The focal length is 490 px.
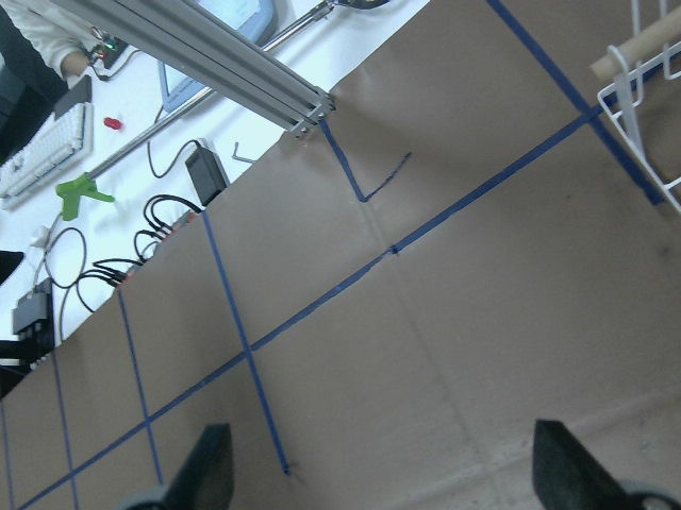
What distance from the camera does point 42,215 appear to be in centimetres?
124.1

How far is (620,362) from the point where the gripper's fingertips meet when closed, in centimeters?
33.9

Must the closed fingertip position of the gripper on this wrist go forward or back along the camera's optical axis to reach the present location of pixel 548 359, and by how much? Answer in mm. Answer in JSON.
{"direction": "forward", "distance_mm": 287}

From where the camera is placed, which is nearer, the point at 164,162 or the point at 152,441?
the point at 152,441

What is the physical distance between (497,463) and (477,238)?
0.21 meters

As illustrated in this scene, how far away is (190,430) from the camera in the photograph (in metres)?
0.70

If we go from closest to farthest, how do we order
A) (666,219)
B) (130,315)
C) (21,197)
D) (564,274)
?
(666,219) → (564,274) → (130,315) → (21,197)

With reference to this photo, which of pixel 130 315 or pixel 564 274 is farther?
pixel 130 315

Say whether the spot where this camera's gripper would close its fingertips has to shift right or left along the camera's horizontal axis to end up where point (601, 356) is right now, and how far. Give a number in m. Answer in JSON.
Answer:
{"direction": "right", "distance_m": 0.210}

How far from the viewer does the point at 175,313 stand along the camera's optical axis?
2.496ft

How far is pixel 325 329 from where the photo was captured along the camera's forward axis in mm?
593

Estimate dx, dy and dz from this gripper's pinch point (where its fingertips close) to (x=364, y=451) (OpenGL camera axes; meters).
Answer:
(0.012, -0.156, -0.378)

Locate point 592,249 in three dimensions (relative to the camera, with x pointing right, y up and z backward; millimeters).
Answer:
(222, 5, -441)

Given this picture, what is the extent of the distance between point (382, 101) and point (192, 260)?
37.5cm

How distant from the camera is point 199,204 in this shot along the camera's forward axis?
88.1 centimetres

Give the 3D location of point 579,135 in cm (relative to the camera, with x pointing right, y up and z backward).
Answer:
(22.1, 11.2, -46.2)

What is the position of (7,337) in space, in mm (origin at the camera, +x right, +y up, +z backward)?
(-838, -207, -1233)

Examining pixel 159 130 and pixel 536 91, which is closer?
pixel 536 91

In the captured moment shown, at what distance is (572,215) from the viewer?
454 mm

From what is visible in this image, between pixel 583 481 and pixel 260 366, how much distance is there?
0.56 meters

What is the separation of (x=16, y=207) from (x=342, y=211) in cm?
114.8

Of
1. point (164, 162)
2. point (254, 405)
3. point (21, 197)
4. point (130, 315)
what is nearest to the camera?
point (254, 405)

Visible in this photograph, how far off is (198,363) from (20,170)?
935 mm

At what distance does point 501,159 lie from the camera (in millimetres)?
501

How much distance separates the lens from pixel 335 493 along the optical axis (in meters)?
0.55

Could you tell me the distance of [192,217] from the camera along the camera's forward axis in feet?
2.79

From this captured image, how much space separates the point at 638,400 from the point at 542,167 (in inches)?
8.74
